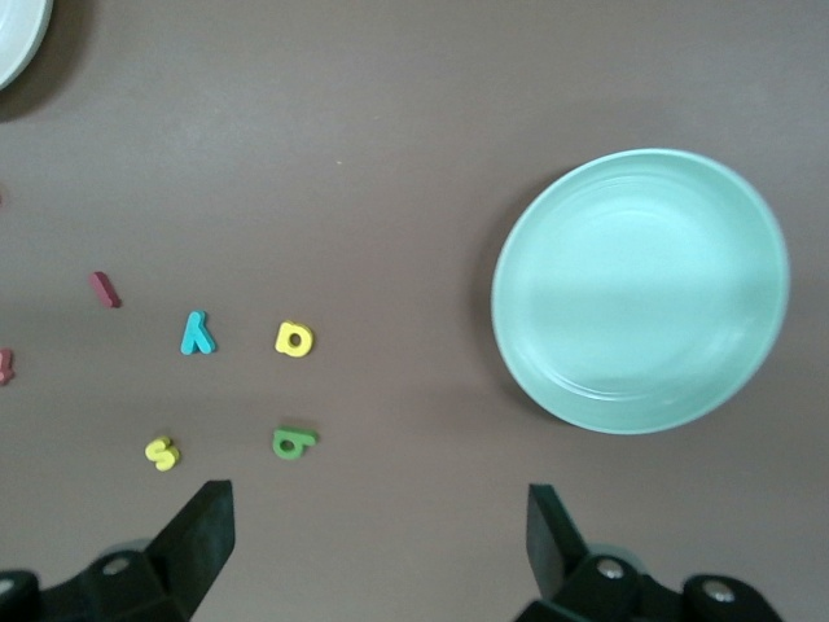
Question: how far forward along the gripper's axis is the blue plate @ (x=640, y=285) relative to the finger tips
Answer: 203mm

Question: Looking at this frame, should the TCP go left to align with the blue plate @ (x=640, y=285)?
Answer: Nope

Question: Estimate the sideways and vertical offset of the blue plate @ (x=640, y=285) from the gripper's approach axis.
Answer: 174mm to the right, then 56mm up

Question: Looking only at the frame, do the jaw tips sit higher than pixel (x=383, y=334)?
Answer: Nope

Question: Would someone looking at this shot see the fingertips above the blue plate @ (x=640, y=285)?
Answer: Nope

